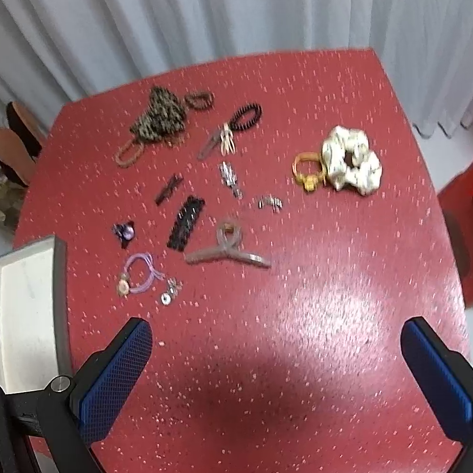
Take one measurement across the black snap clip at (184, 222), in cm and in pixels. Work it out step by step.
Physical size ≈ 8.1 cm
Edge pixels: (172, 249), (196, 196)
Apparent size = √((196 - 172)² + (249 - 196)²) = 58 px
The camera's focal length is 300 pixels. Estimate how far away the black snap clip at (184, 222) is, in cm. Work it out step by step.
Depth = focal length × physical size / apparent size = 300 × 8.1 / 58 = 41.9 cm
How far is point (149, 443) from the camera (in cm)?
28.9
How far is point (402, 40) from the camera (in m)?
0.662
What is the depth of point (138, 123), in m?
0.435
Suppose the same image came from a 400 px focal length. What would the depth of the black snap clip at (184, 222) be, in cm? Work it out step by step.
Depth = focal length × physical size / apparent size = 400 × 8.1 / 58 = 55.9 cm
